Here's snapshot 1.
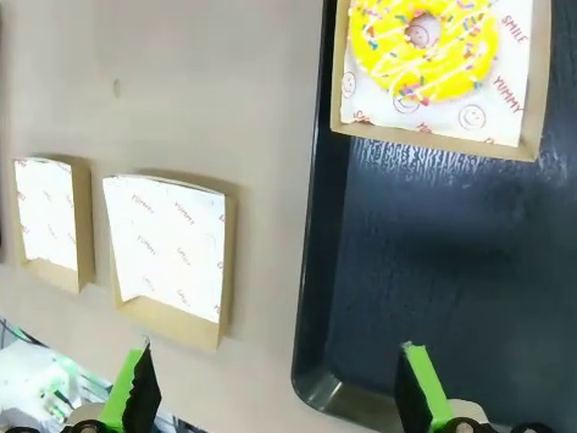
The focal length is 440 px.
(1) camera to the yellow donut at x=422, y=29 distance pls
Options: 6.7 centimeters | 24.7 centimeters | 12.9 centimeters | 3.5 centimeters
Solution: 24.7 centimeters
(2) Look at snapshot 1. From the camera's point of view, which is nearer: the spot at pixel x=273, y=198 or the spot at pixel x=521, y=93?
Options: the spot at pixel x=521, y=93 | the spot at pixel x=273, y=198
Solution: the spot at pixel x=521, y=93
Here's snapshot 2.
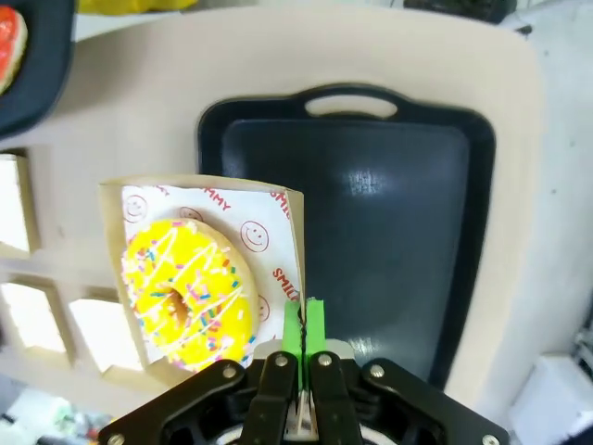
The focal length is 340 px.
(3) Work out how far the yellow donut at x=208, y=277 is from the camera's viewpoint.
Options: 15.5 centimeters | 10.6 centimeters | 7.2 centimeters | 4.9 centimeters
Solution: 15.5 centimeters
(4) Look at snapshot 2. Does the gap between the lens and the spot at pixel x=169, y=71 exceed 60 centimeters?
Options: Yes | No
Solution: No
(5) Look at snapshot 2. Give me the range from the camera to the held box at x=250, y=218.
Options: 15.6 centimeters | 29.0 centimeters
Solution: 15.6 centimeters
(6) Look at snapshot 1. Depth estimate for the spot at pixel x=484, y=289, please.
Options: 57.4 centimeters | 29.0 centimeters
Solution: 29.0 centimeters
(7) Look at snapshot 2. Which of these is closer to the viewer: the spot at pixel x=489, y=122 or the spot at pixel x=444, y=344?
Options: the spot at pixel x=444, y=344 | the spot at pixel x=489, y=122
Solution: the spot at pixel x=489, y=122
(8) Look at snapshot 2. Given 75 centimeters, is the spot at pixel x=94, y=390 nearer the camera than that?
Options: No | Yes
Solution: Yes
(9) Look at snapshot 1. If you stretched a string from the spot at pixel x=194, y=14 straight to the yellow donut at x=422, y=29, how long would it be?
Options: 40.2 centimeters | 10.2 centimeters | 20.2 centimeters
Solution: 20.2 centimeters
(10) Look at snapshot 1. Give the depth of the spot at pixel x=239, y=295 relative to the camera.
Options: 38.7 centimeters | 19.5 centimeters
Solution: 38.7 centimeters
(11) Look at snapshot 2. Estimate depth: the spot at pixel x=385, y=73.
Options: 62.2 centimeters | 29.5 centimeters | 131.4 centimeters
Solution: 29.5 centimeters
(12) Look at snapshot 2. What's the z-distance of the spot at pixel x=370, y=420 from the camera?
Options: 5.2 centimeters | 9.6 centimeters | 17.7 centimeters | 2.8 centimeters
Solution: 9.6 centimeters
